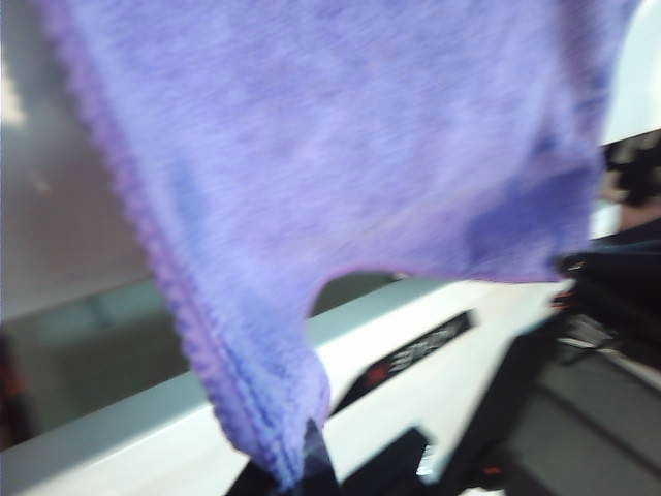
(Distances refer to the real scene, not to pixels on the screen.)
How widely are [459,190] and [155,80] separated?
0.505 feet

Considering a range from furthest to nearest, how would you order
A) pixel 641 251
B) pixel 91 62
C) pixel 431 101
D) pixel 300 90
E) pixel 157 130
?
pixel 641 251
pixel 431 101
pixel 300 90
pixel 157 130
pixel 91 62

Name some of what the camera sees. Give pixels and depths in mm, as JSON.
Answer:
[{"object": "cloth", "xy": [340, 155], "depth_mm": 181}]

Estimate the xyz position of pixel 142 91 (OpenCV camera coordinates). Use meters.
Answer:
(-0.053, -0.042, 0.127)

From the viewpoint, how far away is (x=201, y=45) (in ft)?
0.433

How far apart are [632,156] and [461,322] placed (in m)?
0.215

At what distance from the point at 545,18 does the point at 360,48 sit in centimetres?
10.4

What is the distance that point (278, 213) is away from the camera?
0.175 meters

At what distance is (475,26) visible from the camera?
190 mm

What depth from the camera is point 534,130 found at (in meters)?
0.252

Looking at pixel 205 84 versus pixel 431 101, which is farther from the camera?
pixel 431 101

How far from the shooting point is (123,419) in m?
0.170

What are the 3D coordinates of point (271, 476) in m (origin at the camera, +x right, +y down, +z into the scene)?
(-0.012, 0.039, 0.080)

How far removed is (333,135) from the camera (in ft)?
0.571

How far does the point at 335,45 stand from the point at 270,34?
25 millimetres

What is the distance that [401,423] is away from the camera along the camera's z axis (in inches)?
14.42

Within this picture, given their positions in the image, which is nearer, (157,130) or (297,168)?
(157,130)

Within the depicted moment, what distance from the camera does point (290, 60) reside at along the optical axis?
0.490ft
